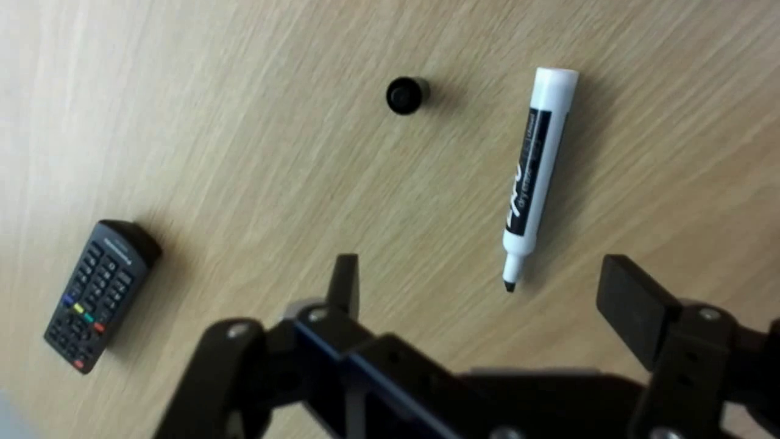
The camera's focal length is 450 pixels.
Input: Please work out how wide the white marker at pixel column 556, row 80 is. Use a full sentence.
Output: A gripper closing on the white marker at pixel column 556, row 80 needs an opening of about 0.015 m.
Input: Before the grasp: does the small black cap at pixel column 407, row 89 fit within a 0.042 m grip aperture? Write 1 for yes and 0 for no.
Output: 1
Input: Which is farther away in this picture, the white marker at pixel column 556, row 80 or the black remote at pixel column 120, row 253? Use a full sentence.
Output: In this photo, of the white marker at pixel column 556, row 80 and the black remote at pixel column 120, row 253, the more distant one is the black remote.
Input: Range to the small black cap at pixel column 407, row 89? Use a full sentence.
Output: From the viewpoint of this photo, the small black cap at pixel column 407, row 89 is 0.208 m away.
